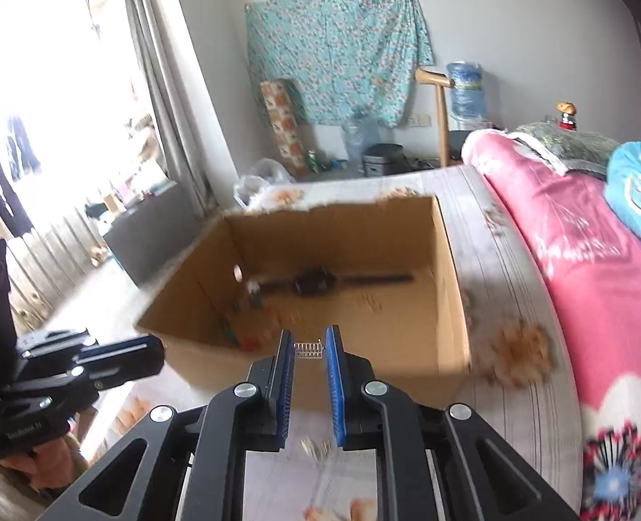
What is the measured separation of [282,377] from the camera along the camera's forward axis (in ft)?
0.275

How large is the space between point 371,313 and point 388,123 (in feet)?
6.003

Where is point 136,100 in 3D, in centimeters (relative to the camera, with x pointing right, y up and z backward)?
(-155.6, 140.3, -169.5)

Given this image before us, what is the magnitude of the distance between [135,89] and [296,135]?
150.3 cm

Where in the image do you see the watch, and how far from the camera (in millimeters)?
(311, 283), 369 millimeters

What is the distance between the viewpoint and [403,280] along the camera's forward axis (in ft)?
1.160

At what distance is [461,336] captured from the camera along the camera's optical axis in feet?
0.503

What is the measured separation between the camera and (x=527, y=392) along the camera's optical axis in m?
0.182

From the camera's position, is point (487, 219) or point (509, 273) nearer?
point (509, 273)

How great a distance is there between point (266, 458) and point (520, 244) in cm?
42.2

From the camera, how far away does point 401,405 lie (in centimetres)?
6.9

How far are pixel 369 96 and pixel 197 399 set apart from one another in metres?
2.014

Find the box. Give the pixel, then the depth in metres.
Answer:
[338, 288], 0.369 metres

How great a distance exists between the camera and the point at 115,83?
1594 mm

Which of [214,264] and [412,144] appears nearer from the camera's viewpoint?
[214,264]

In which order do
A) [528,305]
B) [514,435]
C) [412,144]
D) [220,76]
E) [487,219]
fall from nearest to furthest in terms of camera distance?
1. [514,435]
2. [528,305]
3. [487,219]
4. [220,76]
5. [412,144]

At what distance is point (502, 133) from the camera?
633mm

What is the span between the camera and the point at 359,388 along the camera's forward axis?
0.080 meters

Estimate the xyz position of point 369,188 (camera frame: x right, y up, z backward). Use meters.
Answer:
(0.113, 0.165, -0.614)

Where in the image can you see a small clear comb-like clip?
[309,349]
